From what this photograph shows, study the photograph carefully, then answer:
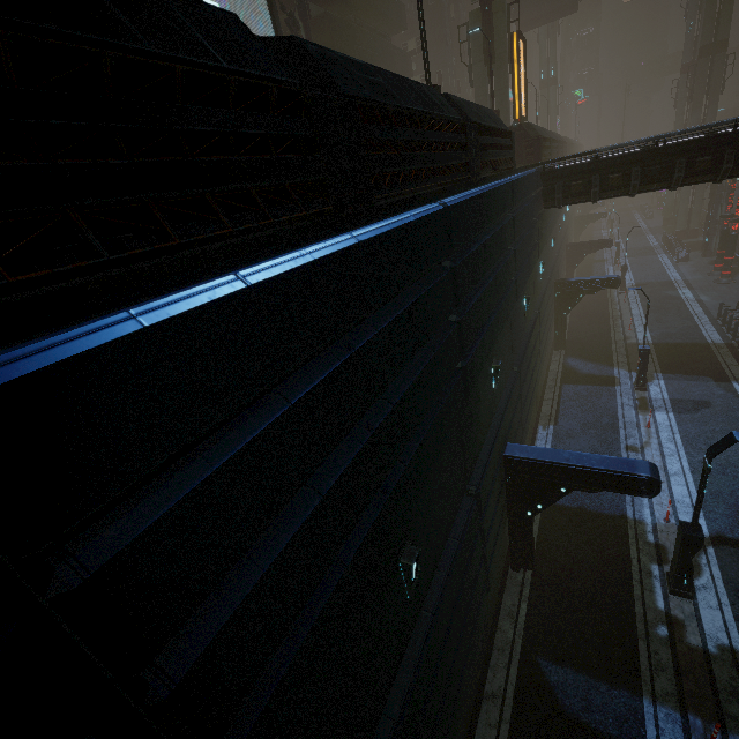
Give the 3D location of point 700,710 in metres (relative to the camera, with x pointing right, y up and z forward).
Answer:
(7.72, -7.96, 8.62)

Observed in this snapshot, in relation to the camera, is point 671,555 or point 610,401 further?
point 610,401

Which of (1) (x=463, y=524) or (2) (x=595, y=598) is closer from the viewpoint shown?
(1) (x=463, y=524)

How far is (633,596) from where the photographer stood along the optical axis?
1109 cm

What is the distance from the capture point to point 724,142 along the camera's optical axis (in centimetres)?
1279

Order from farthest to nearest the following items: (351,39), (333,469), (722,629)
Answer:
(351,39) → (722,629) → (333,469)

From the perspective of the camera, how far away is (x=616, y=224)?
62.1m

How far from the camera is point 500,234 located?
30.3 ft

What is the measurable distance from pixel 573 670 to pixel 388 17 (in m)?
36.5

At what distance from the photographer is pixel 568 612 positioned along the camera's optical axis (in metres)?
11.1

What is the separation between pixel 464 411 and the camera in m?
7.80

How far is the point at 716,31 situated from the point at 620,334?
120 ft

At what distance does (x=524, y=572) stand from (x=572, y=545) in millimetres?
2038

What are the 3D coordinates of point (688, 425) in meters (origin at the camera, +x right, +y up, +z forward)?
(14.65, -2.57, 16.95)

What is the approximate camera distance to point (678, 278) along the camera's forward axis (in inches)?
1330

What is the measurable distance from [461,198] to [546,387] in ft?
60.9

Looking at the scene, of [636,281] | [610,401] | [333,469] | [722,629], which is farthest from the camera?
[636,281]

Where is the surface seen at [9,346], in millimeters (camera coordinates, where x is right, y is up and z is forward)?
(-1591, 100, 1635)

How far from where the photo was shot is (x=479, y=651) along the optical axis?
9.88m

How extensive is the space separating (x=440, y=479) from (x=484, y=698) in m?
7.48

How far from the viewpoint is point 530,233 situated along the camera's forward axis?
13.8 metres

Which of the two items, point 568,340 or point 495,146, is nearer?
point 495,146

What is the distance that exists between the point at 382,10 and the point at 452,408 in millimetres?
31093
